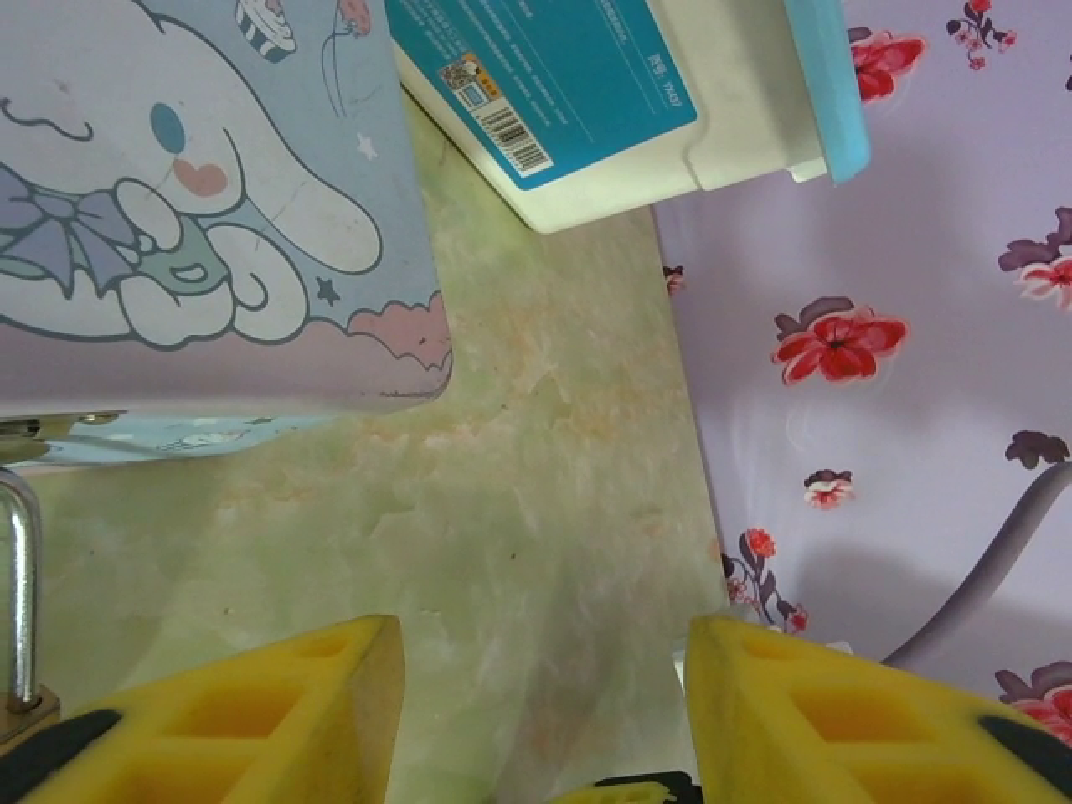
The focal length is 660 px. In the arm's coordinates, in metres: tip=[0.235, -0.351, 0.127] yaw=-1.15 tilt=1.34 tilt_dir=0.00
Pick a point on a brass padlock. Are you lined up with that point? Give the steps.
Brass padlock: at (30, 707)
Where the gripper would land, going straight down: (96, 672)
Error right in the image ~ -0.016 m
Error up in the image ~ -0.011 m
Image right, in the arm's axes = (cos(yaw), sin(yaw)) = (cos(-1.15), sin(-1.15)) = (0.408, -0.913)
Image up, in the arm's axes = (-sin(yaw), cos(yaw)) = (0.913, 0.408)
Move = error right * image right + error up * image up = -0.016 * (0.408, -0.913) + (-0.011) * (0.913, 0.408) = (-0.017, 0.010) m
Goal = tip + move = (0.235, -0.351) + (-0.017, 0.010) = (0.218, -0.341) m
Length of the move = sqrt((-0.017)**2 + 0.010**2) = 0.01972 m
Lined up (within 0.02 m)? 0.01972 < 0.02, so yes
